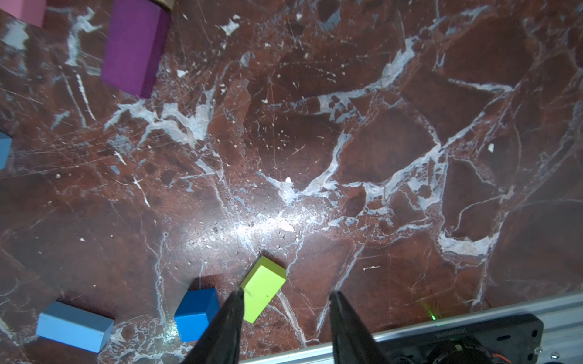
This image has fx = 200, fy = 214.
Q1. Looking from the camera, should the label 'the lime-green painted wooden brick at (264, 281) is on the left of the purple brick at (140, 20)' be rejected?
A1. yes

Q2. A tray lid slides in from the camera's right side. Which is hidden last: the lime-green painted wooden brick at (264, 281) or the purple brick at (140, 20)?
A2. the purple brick

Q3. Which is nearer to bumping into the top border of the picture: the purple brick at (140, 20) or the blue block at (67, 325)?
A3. the purple brick

